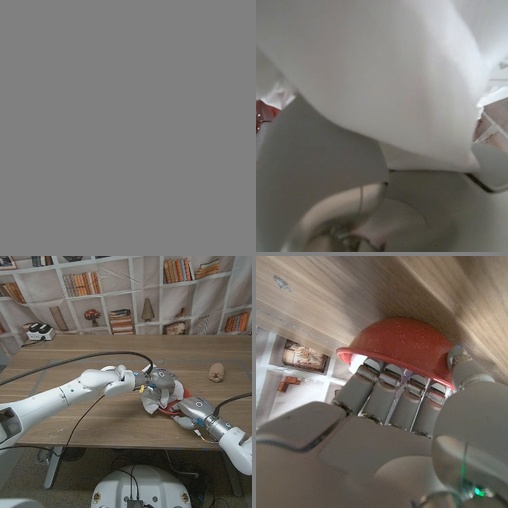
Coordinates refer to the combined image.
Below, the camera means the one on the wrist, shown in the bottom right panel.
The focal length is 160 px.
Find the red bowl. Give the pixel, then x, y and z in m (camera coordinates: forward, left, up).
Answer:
(402, 339), at (0.121, -0.017, 0.030)

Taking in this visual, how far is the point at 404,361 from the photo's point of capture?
0.11 meters

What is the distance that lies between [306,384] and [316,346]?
0.548ft

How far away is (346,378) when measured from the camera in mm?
719

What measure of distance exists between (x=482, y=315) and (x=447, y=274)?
0.04 m

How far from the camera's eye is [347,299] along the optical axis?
0.18 meters

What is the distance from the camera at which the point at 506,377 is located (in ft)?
0.63

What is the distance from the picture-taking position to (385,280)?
0.406 feet

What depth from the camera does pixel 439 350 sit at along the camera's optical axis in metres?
0.12

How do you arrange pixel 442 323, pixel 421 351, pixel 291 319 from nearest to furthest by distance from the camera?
pixel 421 351, pixel 442 323, pixel 291 319

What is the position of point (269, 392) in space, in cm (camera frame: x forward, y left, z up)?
(63.1, 37.0, -3.4)

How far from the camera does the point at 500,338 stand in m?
0.12

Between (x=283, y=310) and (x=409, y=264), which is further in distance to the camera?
(x=283, y=310)

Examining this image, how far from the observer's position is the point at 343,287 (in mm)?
160

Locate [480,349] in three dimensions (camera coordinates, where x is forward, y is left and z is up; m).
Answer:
(0.152, -0.107, 0.033)

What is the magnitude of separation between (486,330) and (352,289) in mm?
126

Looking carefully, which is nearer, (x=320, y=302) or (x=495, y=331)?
(x=495, y=331)

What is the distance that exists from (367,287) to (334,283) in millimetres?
36
